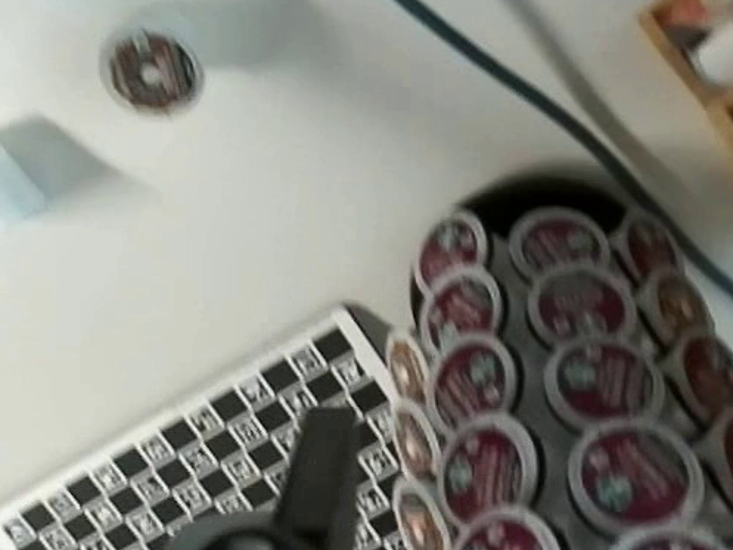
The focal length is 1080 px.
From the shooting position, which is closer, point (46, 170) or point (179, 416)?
point (46, 170)

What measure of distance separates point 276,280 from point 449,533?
0.257 meters

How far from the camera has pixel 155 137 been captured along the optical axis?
1.950ft

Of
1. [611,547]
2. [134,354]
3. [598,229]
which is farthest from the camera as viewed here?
[134,354]

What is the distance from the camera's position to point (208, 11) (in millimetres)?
559

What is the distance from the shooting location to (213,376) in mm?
679

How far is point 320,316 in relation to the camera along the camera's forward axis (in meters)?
0.659

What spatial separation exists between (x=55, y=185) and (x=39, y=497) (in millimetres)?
231

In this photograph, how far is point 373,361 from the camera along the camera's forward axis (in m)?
0.660

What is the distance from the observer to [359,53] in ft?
1.876

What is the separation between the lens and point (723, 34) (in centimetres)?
51.7

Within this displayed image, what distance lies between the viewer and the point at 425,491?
453mm

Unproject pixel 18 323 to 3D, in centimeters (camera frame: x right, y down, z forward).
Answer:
(-20.5, 3.0, 65.6)

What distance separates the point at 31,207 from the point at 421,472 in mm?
254

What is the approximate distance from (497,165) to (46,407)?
1.050 feet

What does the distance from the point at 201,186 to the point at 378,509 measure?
23.7cm

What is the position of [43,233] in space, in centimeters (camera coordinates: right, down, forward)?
(-18.0, -2.2, 62.3)

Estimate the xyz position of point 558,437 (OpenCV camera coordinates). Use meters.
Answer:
(0.075, 0.063, 0.415)

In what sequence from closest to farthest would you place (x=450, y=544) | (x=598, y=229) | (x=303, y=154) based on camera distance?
1. (x=450, y=544)
2. (x=598, y=229)
3. (x=303, y=154)

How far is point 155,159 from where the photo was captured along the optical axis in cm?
60.2

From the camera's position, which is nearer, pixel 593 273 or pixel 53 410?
pixel 593 273

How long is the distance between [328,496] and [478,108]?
479 mm

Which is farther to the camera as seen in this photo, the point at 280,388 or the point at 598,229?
the point at 280,388
